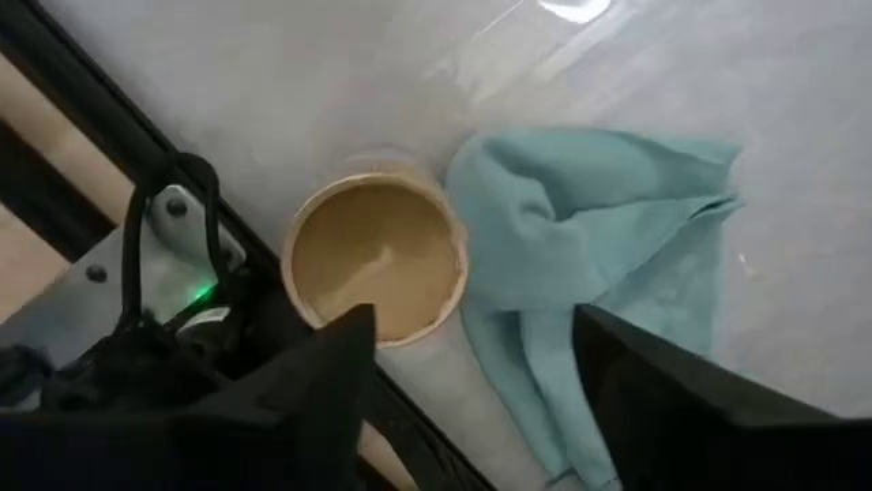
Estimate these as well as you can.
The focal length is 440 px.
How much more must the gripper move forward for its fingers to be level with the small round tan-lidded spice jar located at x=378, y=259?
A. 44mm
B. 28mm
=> A
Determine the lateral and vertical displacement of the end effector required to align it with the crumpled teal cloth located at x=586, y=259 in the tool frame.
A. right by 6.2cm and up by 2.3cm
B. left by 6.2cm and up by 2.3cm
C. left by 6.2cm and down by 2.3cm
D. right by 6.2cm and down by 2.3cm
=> D
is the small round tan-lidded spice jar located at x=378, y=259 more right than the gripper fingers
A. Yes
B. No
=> B
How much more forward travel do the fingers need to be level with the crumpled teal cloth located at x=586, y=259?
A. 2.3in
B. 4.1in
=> B
